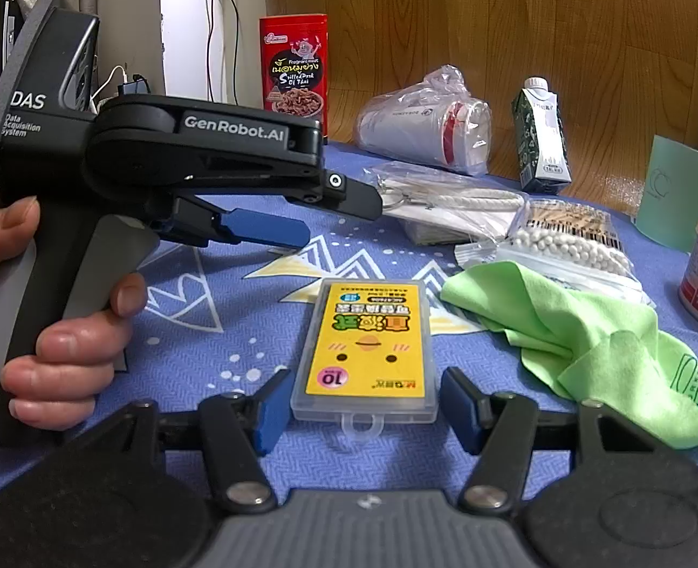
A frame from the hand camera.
I need to know which of the blue tablecloth at pixel (205, 315) and the yellow plastic case at pixel (367, 342) is farther from the camera.
(1) the blue tablecloth
(2) the yellow plastic case
Answer: 1
I need to know which of the green carton at pixel (540, 136) and the crumpled green cloth at pixel (594, 331) is farther from the camera.
(1) the crumpled green cloth
(2) the green carton
Answer: 2
I need to know which of the red snack pouch at pixel (294, 66) and the mint mug at pixel (680, 190) is farther from the camera.
(1) the red snack pouch
(2) the mint mug
Answer: 1
I need to know which of the plastic bag at pixel (426, 120) and pixel (169, 324) is farther from the camera.
(1) pixel (169, 324)
(2) the plastic bag at pixel (426, 120)
Answer: 2
I need to know which of pixel (603, 245) and pixel (573, 24) is farther from the camera.
(1) pixel (573, 24)
(2) pixel (603, 245)
Answer: 1
